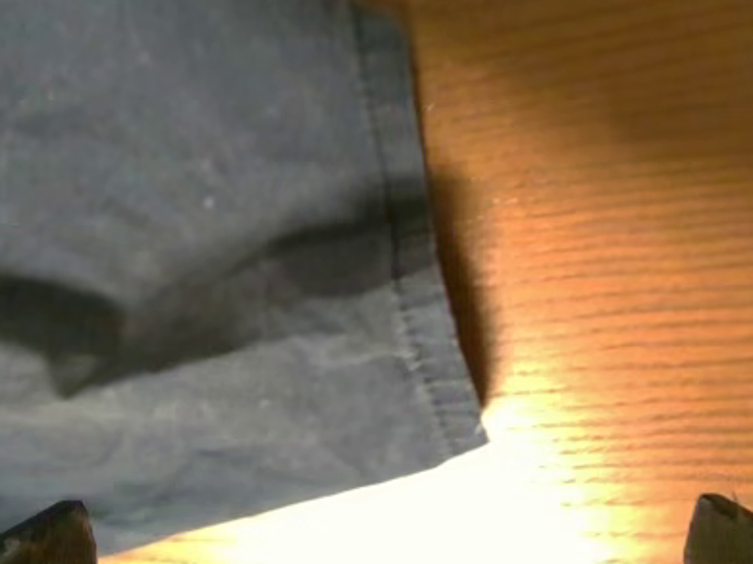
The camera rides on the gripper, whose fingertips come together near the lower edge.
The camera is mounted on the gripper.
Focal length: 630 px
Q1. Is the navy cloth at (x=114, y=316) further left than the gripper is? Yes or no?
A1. Yes.

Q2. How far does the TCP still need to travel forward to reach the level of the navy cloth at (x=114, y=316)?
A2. ~109 mm.

